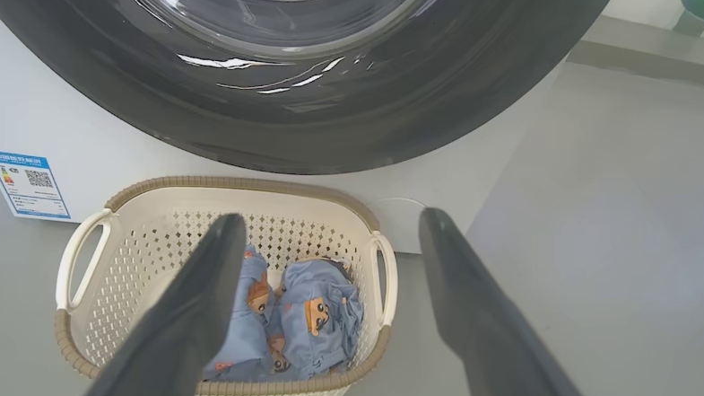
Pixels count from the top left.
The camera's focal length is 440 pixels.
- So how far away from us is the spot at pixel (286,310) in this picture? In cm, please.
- 46.3 centimetres from the camera.
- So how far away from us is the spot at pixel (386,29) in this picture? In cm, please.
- 36.3 centimetres from the camera.
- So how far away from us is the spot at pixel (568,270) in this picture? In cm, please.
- 69.1 centimetres from the camera.
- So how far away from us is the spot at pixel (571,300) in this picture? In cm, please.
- 65.3 centimetres from the camera.
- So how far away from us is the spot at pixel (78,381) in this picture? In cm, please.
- 45.7 centimetres from the camera.
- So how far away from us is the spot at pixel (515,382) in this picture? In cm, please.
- 7.3 centimetres from the camera.
